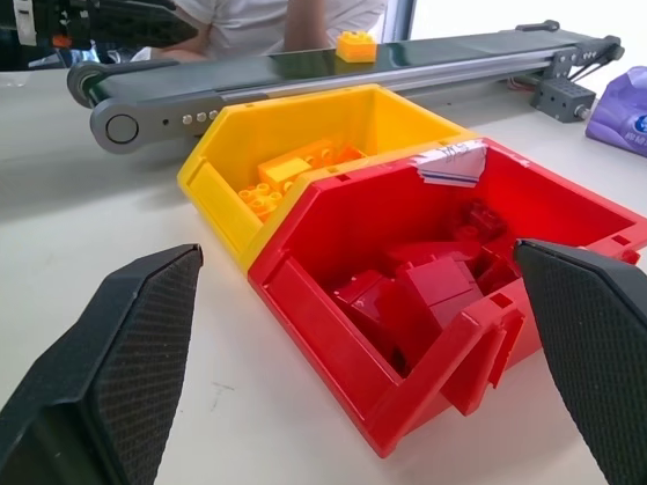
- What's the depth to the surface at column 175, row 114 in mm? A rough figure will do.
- 341 millimetres.
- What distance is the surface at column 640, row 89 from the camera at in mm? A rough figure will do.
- Maybe 488 millimetres.
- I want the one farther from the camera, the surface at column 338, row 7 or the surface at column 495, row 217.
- The surface at column 338, row 7, I'd say.
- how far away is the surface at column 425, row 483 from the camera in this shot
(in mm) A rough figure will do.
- The camera is 193 millimetres from the surface at column 425, row 483.
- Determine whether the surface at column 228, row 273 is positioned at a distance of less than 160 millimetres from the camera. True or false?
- false
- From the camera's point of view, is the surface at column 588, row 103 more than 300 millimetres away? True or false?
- true
